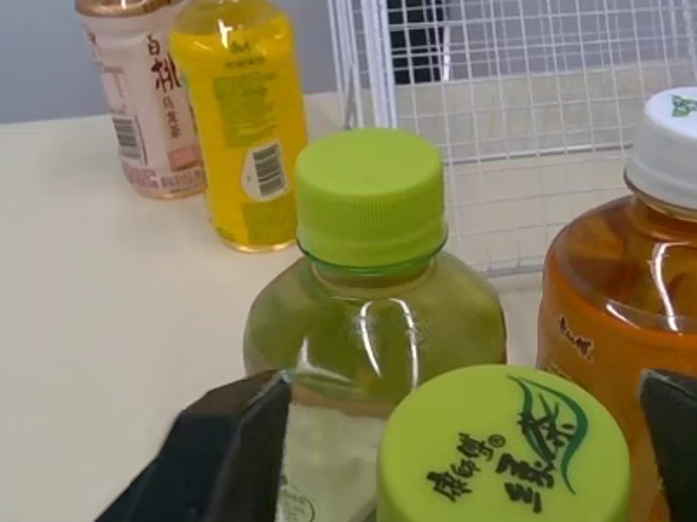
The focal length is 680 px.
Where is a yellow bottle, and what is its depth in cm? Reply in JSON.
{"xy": [238, 77], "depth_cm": 32.5}
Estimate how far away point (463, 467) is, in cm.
7.6
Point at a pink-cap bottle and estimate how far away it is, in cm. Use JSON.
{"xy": [141, 58], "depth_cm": 38.1}
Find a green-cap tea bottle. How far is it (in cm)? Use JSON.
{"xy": [507, 500], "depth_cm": 7.2}
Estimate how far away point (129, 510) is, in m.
0.067
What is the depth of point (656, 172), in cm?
14.5
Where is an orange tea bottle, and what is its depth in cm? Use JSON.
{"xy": [666, 283], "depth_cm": 15.2}
